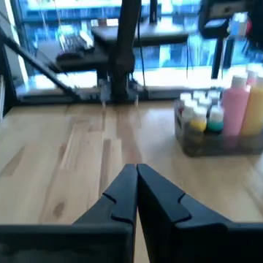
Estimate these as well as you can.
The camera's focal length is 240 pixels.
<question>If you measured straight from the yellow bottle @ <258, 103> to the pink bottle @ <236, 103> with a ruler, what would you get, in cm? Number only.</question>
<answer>4.3</answer>
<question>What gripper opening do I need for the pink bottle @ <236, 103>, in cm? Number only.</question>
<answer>4.6</answer>
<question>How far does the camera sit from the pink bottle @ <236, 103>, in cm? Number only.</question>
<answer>47.5</answer>
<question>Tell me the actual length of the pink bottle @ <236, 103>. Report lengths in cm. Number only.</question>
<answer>12.3</answer>
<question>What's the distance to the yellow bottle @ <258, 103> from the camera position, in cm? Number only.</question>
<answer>47.1</answer>
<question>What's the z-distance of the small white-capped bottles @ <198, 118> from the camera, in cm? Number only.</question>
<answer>48.2</answer>
